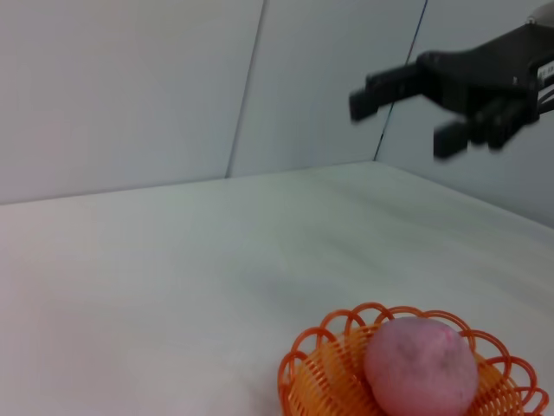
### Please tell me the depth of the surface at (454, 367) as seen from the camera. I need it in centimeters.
about 28.1 centimeters

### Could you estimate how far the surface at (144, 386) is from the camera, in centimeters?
about 28.8 centimeters

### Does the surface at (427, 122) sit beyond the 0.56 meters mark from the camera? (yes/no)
yes

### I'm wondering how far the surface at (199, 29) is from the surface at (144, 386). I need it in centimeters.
about 35.2 centimeters

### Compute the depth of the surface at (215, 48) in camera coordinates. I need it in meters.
about 0.537 meters

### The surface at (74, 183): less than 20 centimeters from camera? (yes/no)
no

